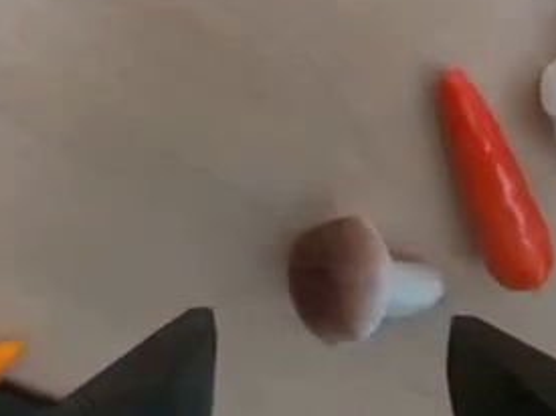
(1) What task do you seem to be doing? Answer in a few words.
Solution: Picking up food-like items.
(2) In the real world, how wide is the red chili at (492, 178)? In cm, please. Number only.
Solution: 1.4
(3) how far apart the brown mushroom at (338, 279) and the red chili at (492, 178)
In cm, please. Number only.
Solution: 3.9
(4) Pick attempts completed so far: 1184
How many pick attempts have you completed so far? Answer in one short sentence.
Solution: I have completed 1184 pick attempts so far.
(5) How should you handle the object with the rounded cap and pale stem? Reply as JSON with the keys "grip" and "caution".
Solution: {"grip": "close gently around the cap", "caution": "avoid squeezing hard or bending the stem"}
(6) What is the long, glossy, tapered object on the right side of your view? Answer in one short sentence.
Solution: It looks like a red chili pepper or a similar red vegetable, possibly a toy one.
